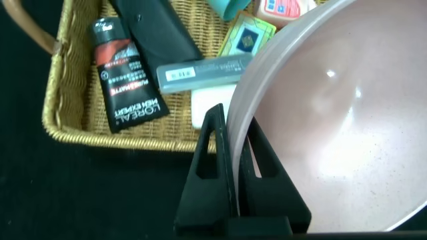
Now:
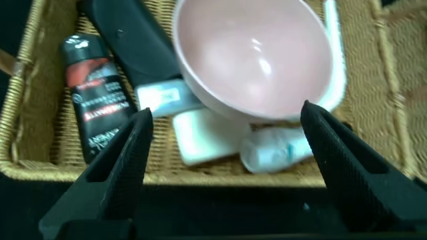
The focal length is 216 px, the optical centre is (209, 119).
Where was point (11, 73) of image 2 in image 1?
[53, 51]
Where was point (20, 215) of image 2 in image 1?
[59, 173]
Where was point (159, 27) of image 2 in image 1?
[174, 13]
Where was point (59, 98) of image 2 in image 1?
[86, 75]
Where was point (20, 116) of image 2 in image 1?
[59, 89]
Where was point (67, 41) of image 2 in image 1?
[96, 24]
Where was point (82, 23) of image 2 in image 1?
[104, 6]
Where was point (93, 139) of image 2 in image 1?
[118, 111]
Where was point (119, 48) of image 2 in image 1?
[139, 30]
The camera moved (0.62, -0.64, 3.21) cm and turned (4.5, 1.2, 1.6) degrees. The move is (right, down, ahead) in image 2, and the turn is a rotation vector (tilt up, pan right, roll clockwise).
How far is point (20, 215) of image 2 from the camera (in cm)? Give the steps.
In image 1: (59, 173)
Lens distortion: small
With the camera's turn undone = (59, 173) rotated by (-4.5, -1.2, -1.6) degrees = (50, 197)
Disparity in x = 50 - 20 = 30 px
Pixels from centre = 50 - 209 = -159 px
Depth = (focal length * move right - pixels from centre * move ahead) / disparity = (216 * 0.62 - (-159) * 3.21) / 30 = (133.92 - (-510.39)) / 30 = 644.31 / 30 = 21.5 cm
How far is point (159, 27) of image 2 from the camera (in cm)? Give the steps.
In image 1: (174, 13)
Lens distortion: small
With the camera's turn undone = (174, 13) rotated by (-4.5, -1.2, -1.6) degrees = (168, 34)
Disparity in x = 168 - 159 = 9 px, too small to triangulate
Estimated depth ≈ 25.6 cm
